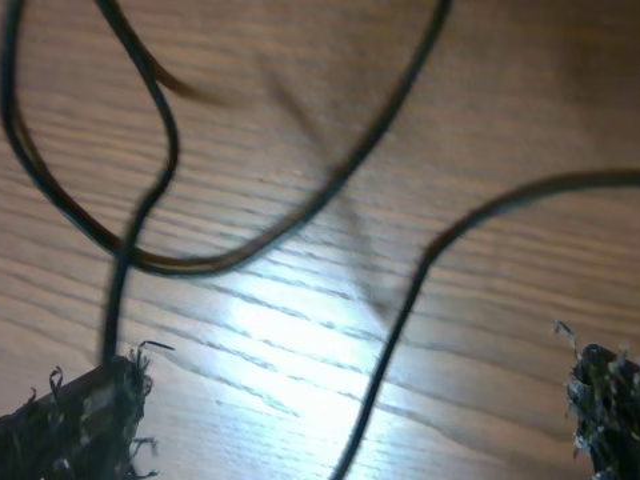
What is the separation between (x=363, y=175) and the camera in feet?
0.56

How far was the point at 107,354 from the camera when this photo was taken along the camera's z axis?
22.1 cm

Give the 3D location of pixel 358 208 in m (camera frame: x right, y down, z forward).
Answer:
(0.016, -0.013, 0.176)

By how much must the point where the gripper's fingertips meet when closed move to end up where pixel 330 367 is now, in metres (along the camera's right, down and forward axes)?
(0.000, 0.024, 0.105)

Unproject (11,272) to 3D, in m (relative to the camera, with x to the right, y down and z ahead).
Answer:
(-0.149, 0.016, 0.217)

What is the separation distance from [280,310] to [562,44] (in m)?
0.15

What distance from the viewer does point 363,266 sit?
0.600 ft

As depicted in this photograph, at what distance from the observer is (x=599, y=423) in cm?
8.2

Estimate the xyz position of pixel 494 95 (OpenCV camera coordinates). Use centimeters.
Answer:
(6.4, -5.3, 15.4)

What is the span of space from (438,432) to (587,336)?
0.262 ft

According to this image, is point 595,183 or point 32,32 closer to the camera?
point 595,183

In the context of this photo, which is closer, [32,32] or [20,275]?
[32,32]

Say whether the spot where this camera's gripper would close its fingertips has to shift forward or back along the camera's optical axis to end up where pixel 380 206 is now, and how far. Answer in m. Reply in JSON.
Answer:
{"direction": "forward", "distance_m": 0.079}

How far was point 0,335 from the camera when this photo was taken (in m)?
0.23

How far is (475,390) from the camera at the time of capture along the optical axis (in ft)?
0.62

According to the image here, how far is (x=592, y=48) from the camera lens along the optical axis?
0.14 meters

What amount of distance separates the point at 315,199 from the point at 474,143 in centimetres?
6.6

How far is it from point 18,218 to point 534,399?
0.817ft

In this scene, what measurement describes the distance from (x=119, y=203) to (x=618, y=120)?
20.3cm

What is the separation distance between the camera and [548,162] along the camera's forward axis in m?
0.16

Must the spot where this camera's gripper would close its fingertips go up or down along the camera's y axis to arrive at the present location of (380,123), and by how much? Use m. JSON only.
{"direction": "up", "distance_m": 0.079}

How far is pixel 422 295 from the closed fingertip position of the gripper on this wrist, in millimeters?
96

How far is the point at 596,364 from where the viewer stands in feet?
0.27

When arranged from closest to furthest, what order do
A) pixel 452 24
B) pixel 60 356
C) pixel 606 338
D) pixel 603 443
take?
pixel 603 443 → pixel 452 24 → pixel 606 338 → pixel 60 356

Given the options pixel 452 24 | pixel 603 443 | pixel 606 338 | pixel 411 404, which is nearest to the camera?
pixel 603 443

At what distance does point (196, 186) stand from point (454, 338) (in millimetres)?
128

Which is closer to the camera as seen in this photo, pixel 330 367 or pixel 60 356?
pixel 330 367
